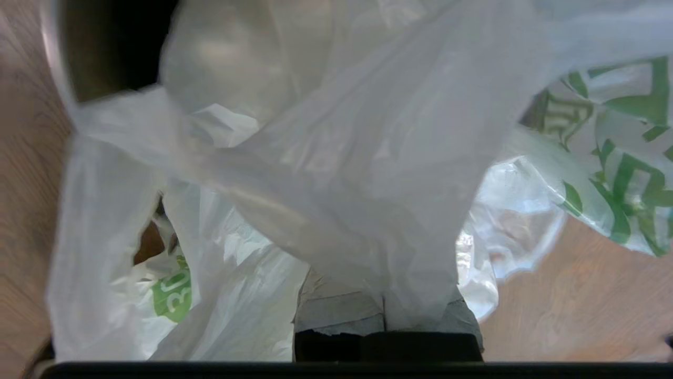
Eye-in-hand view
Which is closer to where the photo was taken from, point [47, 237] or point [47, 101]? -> point [47, 101]
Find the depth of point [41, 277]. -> 60.8 centimetres
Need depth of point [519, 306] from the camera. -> 76.5 centimetres
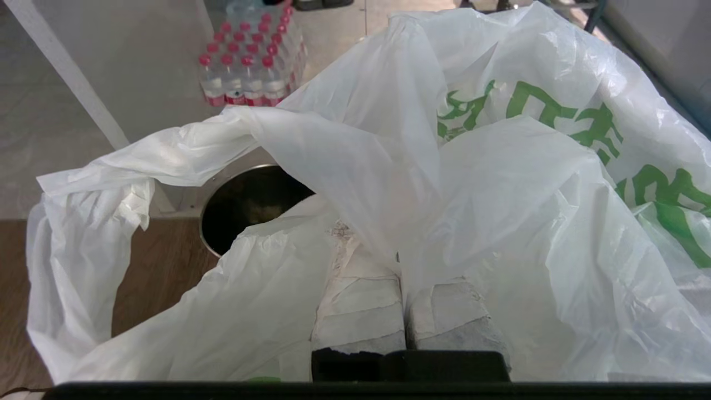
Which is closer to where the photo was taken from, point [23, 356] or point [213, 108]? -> point [23, 356]
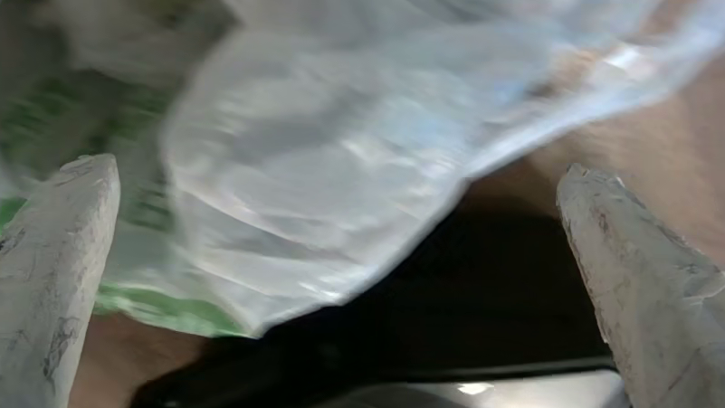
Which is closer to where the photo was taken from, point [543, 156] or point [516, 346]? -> point [516, 346]
